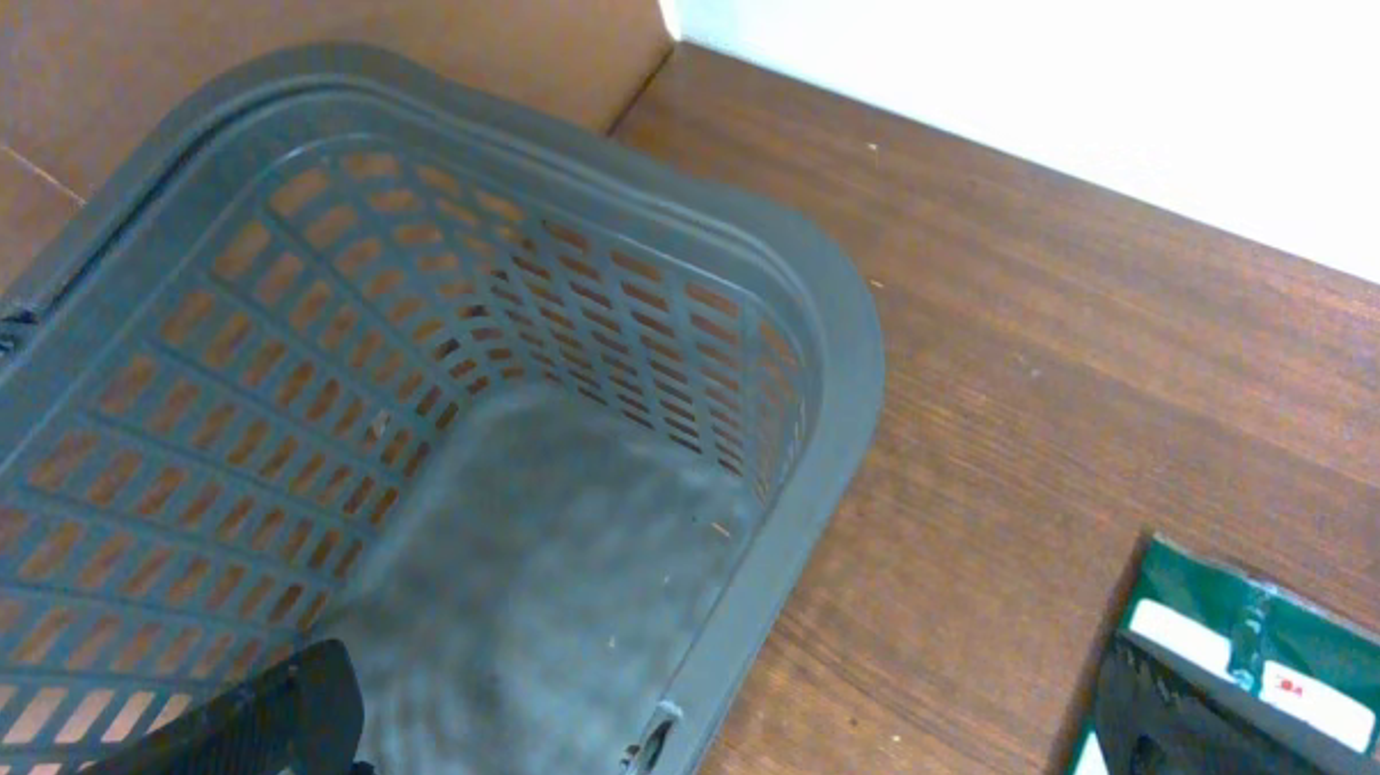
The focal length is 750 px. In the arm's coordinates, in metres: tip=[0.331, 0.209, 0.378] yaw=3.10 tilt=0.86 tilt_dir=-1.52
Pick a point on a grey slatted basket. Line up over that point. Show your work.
Grey slatted basket: at (824, 345)
Going straight down, the gripper lands at: (797, 720)
Error right in the picture ≈ 0.018 m
Error up in the picture ≈ 0.100 m
Picture right, in the arm's axes = (cos(yaw), sin(yaw)) = (cos(3.10), sin(3.10)) = (-0.999, 0.042)
Picture up, in the arm's axes = (-sin(yaw), cos(yaw)) = (-0.042, -0.999)
Move = error right * picture right + error up * picture up = 0.018 * (-0.999, 0.042) + 0.100 * (-0.042, -0.999) = (-0.022, -0.099) m
Target = tip + move = (0.331, 0.209) + (-0.022, -0.099) = (0.309, 0.110) m
Distance to move = sqrt((-0.022)^2 + (-0.099)^2) = 0.101 m
Lined up before moving (within 0.02 m)? 0.101 >= 0.02, so no
